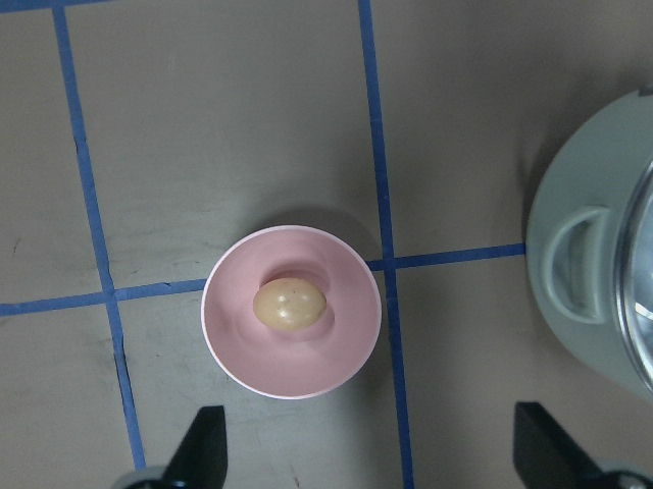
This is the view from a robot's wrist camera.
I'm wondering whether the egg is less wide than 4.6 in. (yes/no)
yes
